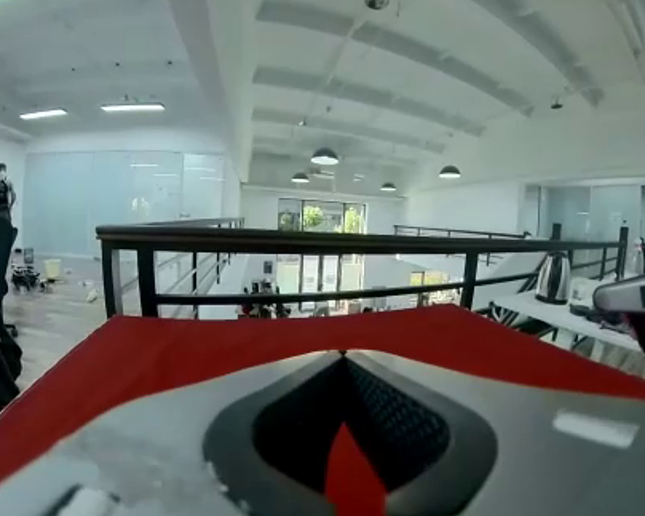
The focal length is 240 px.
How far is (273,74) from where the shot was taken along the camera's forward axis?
364.2 centimetres

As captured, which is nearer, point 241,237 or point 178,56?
point 241,237

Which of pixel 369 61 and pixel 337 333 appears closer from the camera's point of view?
pixel 337 333

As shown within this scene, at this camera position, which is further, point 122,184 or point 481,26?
point 122,184

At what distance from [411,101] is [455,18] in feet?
8.05

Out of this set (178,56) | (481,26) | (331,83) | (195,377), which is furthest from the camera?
(331,83)

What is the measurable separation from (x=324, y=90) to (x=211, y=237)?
4521 mm

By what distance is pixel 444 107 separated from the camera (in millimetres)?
4392

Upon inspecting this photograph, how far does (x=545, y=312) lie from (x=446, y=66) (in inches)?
160.07

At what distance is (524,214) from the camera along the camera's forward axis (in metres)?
4.52

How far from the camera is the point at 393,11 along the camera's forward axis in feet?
6.69

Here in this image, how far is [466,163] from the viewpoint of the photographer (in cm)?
554.5

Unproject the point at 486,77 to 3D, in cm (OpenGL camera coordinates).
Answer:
(288.1, 313.3, -300.5)

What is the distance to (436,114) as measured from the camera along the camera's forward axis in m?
4.56

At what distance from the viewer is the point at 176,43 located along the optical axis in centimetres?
261.6

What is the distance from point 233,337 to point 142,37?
182.94 inches

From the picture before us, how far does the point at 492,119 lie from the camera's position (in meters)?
4.47

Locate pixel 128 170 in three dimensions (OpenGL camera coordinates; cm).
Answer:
(-421.8, 177.4, -423.5)

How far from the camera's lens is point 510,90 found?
3160 millimetres

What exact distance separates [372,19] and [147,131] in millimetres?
4827

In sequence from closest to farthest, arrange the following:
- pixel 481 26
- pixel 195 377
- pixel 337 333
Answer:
pixel 195 377 < pixel 337 333 < pixel 481 26

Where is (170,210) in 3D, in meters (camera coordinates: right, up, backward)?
(-3.257, 0.952, -4.627)

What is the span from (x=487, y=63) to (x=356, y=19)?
2273 mm
